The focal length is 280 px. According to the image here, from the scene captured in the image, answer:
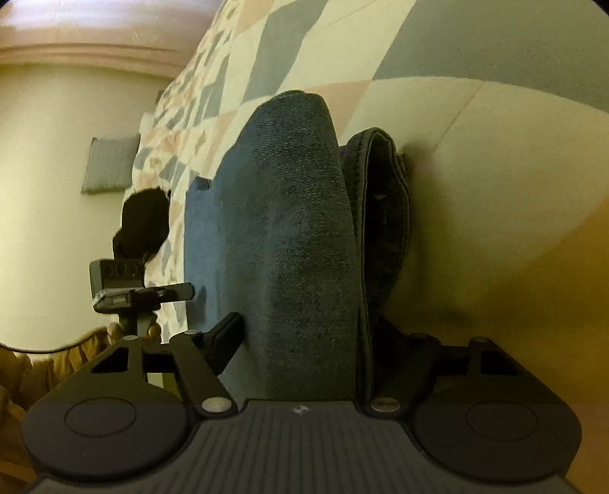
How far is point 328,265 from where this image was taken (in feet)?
0.283

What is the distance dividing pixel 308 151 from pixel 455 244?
2.44 inches

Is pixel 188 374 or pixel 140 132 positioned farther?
pixel 140 132

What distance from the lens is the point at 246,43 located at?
1.025 ft

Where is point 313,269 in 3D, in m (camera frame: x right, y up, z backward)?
(0.004, -0.004, -0.086)

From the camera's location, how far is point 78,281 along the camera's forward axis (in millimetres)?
1448

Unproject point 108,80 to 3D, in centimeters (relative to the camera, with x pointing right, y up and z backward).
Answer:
(-151.1, 139.4, -152.9)

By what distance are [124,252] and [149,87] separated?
61.86 inches

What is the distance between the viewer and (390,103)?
0.115 m

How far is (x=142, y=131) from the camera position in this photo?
5.348 ft

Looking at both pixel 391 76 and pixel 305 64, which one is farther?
pixel 305 64

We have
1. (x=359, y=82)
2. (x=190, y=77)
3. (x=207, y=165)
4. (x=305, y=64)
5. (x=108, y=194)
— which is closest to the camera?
(x=359, y=82)

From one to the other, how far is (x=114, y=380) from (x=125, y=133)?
2.209 metres

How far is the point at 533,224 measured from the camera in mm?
67

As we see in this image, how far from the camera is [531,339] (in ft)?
0.218

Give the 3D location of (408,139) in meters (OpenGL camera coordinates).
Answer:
(0.046, 0.050, -0.108)

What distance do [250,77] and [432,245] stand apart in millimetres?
321

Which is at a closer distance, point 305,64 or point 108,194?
point 305,64

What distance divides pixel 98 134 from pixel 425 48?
2.232 meters

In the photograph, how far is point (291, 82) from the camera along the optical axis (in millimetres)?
208

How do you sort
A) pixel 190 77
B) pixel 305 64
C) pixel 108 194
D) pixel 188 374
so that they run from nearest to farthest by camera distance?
pixel 188 374, pixel 305 64, pixel 190 77, pixel 108 194

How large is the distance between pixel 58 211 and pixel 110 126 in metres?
0.720

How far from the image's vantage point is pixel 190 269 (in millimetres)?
342
